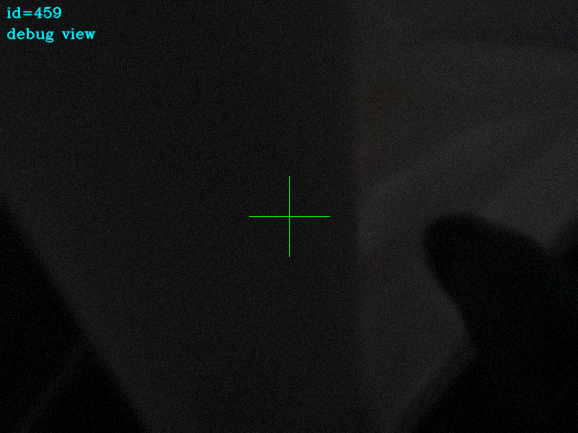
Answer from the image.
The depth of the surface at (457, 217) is 0.089 m.
